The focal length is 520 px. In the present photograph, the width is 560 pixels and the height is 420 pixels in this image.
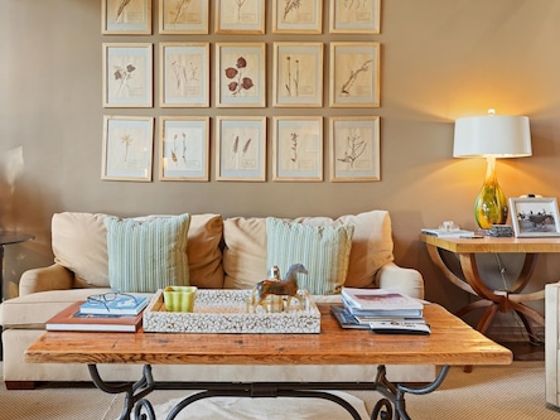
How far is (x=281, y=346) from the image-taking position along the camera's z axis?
5.15 feet

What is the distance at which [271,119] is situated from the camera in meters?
3.40

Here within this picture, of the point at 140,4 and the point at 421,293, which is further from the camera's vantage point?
the point at 140,4

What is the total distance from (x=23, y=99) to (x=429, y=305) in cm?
280

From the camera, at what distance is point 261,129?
339 centimetres

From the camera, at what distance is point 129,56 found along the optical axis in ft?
10.9

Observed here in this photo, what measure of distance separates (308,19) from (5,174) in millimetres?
2246

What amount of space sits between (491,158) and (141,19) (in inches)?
95.2

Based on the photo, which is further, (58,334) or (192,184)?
(192,184)

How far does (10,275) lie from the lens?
133 inches

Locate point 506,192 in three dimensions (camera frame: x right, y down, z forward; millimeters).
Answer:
(1483, -121, 3546)

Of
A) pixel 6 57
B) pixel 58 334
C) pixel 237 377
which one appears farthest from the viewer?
pixel 6 57

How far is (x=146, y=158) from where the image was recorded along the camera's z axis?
3.35m

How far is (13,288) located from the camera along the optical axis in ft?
11.1

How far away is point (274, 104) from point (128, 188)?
1115mm

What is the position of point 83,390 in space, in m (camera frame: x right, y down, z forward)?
(-0.99, 0.91, 2.59)

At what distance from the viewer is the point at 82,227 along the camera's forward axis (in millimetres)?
3014

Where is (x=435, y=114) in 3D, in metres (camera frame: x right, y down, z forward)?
(1.02, -0.63, 3.47)

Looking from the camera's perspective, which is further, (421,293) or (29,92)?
(29,92)

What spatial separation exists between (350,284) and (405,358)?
5.00 ft

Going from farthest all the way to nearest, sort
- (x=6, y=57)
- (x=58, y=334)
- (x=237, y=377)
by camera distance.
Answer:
(x=6, y=57) > (x=237, y=377) > (x=58, y=334)

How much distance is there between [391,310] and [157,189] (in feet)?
6.70

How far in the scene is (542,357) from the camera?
10.7ft
